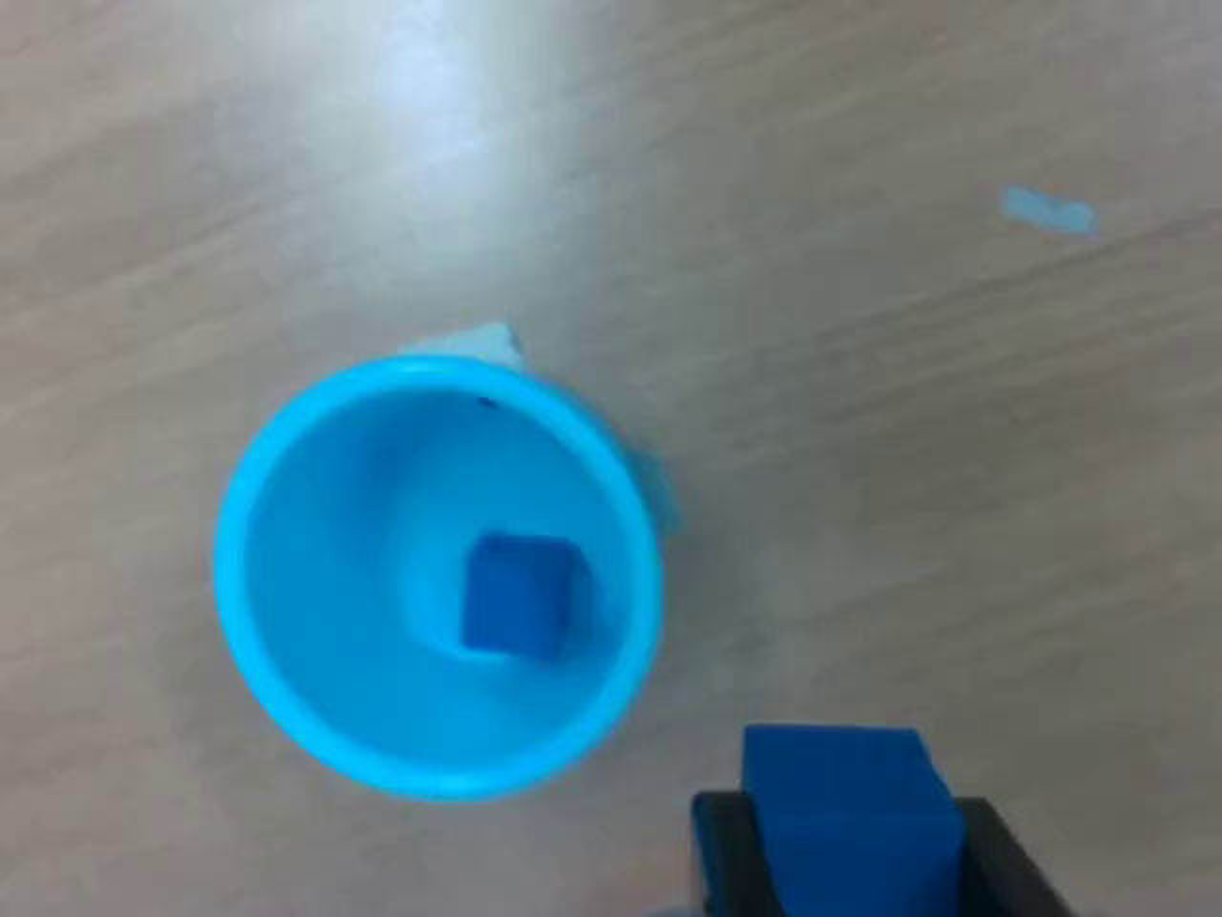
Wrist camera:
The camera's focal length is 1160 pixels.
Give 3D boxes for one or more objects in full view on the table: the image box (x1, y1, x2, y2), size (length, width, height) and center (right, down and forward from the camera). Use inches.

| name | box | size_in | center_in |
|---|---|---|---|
| blue cup | [214, 357, 663, 800] | [3.8, 3.8, 3.0] | [-1.4, 0.9, 11.5] |

